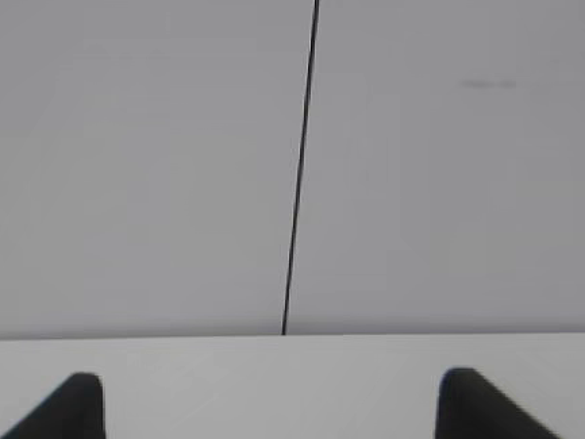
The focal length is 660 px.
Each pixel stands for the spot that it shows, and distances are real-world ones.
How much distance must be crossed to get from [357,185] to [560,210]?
178 mm

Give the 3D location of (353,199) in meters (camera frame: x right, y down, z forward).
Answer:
(0.050, -0.017, 0.548)

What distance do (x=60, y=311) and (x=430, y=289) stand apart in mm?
312

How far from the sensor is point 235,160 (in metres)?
0.518

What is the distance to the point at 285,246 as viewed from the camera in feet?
1.816

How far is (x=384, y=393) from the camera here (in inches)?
17.99

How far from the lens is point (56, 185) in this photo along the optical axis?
0.492 meters

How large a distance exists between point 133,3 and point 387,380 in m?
0.313

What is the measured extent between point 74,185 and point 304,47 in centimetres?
20.0

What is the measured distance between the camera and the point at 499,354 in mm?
514

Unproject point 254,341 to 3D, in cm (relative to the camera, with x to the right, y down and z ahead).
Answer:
(-2.8, 9.1, 49.4)

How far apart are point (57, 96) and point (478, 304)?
0.390m

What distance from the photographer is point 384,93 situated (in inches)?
20.19

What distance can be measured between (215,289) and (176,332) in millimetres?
48

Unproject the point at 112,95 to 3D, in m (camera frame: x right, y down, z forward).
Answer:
(-0.129, -0.089, 0.472)

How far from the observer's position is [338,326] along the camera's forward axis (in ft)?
1.902

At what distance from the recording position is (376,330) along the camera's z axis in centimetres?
58.4

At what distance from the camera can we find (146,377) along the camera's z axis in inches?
17.60
